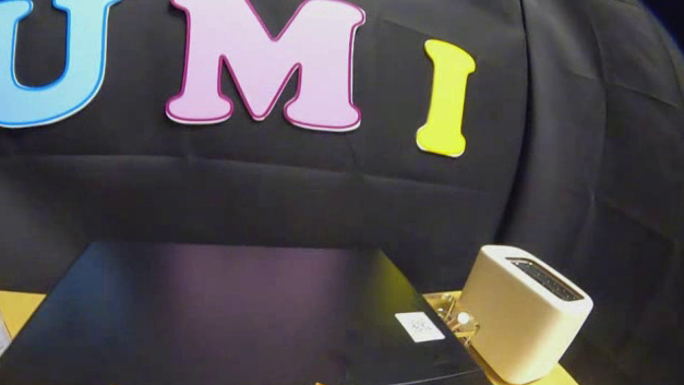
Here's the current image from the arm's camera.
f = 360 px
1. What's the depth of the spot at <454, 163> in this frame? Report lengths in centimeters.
83
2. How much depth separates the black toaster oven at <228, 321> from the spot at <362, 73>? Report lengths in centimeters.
47
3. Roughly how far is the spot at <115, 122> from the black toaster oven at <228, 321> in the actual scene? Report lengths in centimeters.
49
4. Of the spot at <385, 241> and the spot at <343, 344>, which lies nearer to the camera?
spot at <343, 344>
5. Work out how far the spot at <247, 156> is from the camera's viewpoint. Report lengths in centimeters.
62
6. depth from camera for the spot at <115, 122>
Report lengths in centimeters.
51
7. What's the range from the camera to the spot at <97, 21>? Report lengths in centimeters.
46
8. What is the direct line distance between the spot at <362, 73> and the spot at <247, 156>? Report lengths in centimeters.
30
